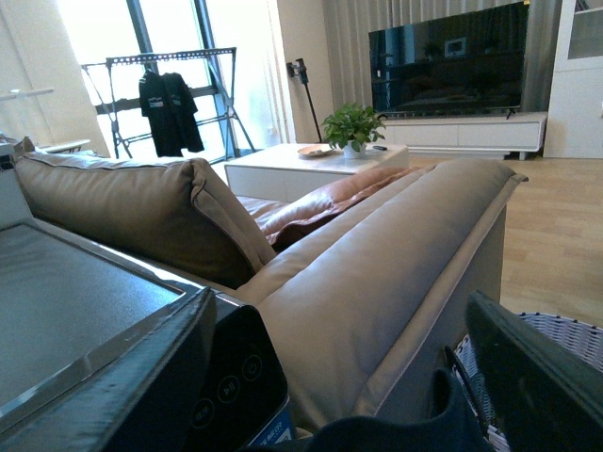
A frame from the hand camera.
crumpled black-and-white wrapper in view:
nope
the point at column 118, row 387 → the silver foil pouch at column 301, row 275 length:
not visible
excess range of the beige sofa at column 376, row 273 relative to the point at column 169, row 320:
19.2 inches
